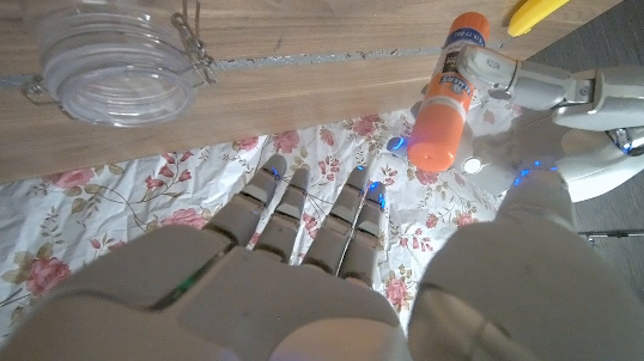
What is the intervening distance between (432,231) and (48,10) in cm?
68.7

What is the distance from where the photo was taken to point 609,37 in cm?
124.5

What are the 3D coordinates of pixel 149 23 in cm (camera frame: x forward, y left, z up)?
(16.9, 9.8, 8.2)

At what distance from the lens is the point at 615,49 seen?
4.045 ft

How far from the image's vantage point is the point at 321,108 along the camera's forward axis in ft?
1.835

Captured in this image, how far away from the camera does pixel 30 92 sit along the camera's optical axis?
173 millimetres

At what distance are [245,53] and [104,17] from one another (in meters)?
0.176

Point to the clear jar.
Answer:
[113,50]

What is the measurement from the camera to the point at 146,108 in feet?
0.631

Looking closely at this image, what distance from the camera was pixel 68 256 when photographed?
1.508 ft

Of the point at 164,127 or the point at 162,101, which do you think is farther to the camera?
the point at 164,127

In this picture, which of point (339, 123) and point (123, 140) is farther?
point (339, 123)

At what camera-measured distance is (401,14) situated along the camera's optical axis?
0.342 meters

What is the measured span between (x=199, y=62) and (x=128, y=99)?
47 mm

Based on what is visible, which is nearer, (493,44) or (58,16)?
(58,16)

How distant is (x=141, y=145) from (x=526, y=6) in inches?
24.80

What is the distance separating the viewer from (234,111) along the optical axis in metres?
0.454

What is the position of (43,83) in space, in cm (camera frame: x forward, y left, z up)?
(17.0, 15.6, 5.0)
